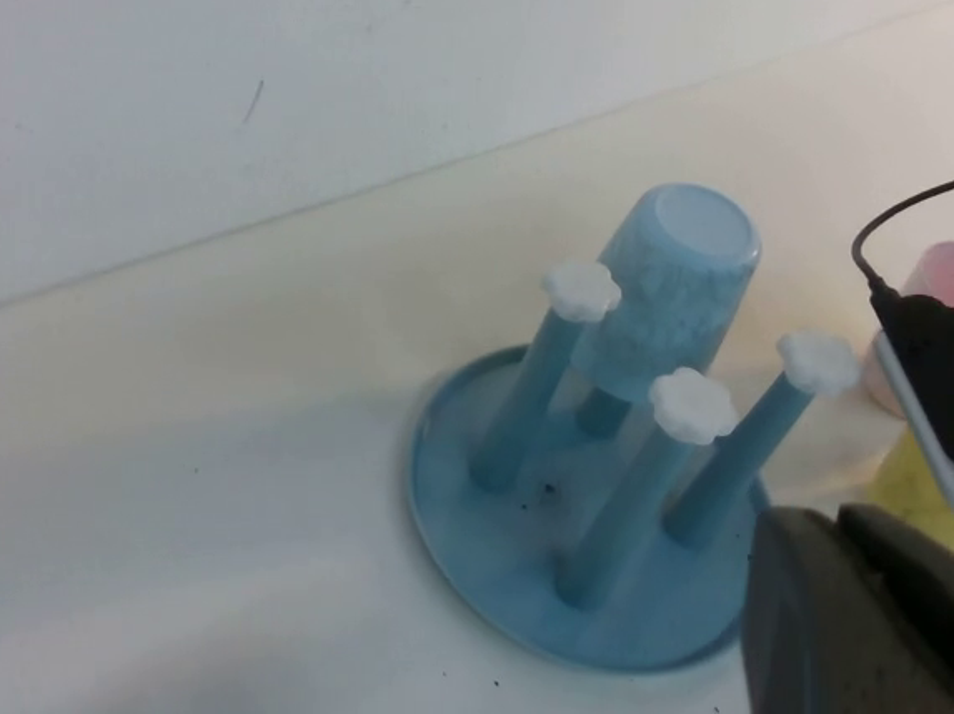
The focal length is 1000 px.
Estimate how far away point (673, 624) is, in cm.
47.2
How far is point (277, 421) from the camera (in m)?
0.523
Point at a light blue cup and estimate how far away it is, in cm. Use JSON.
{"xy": [683, 252], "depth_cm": 45.0}
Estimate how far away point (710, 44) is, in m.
0.791
